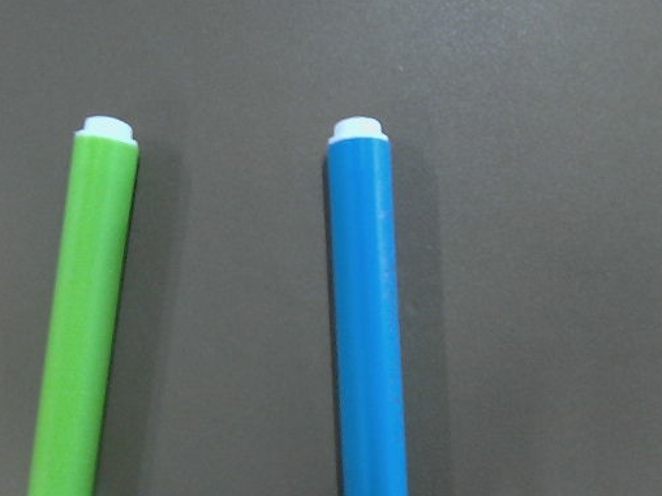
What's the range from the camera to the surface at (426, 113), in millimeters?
Looks like 159 mm.
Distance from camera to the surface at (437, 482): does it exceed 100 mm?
Yes.
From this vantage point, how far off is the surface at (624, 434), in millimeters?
Depth: 154 mm.
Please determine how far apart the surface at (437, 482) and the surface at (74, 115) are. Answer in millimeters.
Just about 136 mm.
